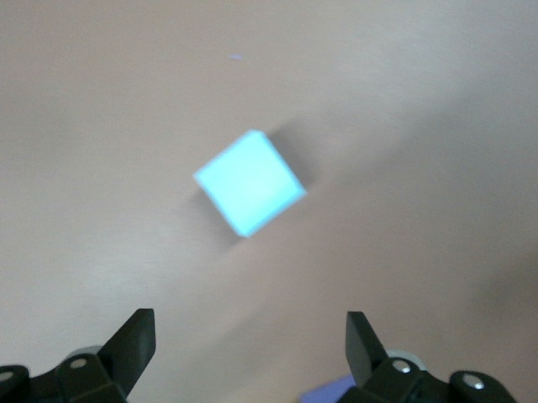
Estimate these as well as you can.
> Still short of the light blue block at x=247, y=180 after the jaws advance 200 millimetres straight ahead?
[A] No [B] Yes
[A]
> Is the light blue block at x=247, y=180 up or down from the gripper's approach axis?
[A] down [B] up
[B]
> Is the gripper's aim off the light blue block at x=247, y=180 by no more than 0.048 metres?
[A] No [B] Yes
[A]
